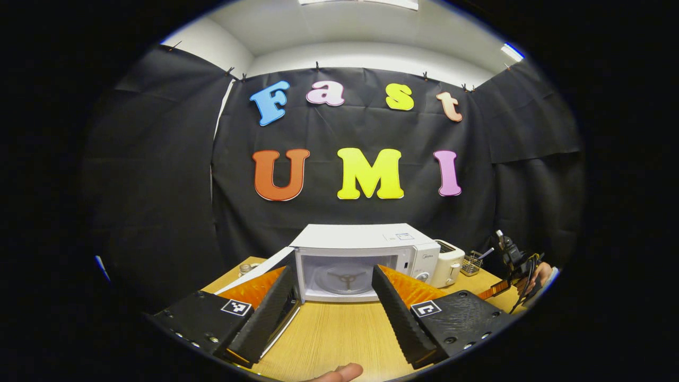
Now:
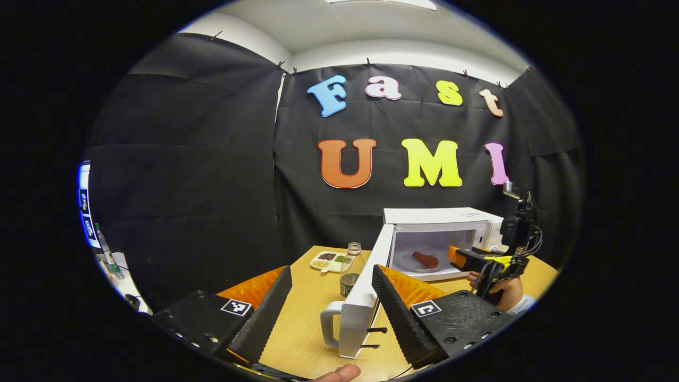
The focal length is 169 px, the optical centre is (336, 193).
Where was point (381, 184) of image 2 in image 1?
[313, 196]
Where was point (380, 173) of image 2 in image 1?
[312, 185]
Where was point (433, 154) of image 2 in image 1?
[371, 164]
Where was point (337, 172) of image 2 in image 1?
[270, 184]
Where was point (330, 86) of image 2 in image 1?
[272, 93]
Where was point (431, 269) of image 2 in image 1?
[352, 290]
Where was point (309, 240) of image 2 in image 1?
[247, 250]
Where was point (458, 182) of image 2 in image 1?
[399, 194]
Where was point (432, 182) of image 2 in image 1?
[368, 195]
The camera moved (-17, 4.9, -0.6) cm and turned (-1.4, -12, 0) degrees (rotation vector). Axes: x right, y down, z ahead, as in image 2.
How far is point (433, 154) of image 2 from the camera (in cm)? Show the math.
In image 1: (371, 164)
Lens distortion: too large to triangulate
Depth ≈ 78.3 cm
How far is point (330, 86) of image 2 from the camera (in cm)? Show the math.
In image 1: (272, 93)
Lens distortion: too large to triangulate
Depth ≈ 88.2 cm
